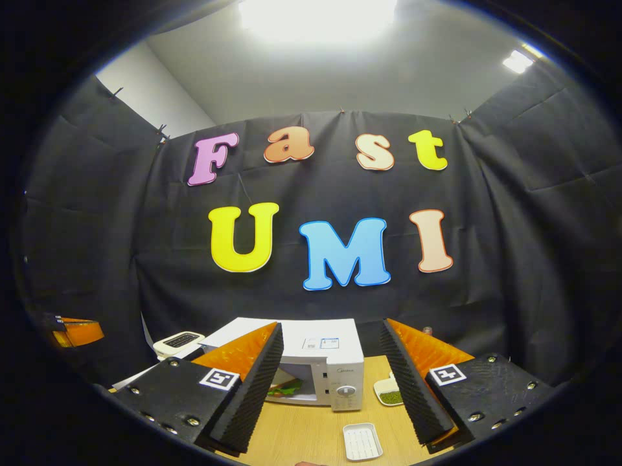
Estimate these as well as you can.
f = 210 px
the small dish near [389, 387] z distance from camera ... 438 mm
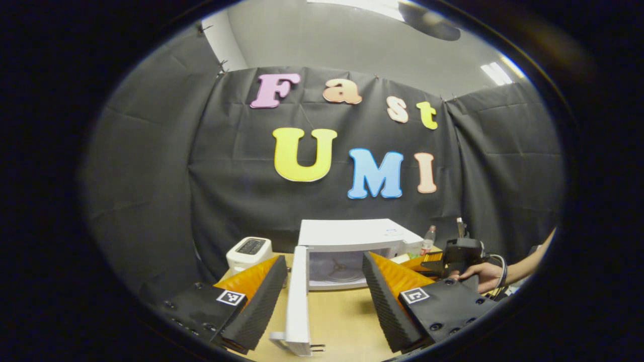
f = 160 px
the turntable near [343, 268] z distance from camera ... 641 mm
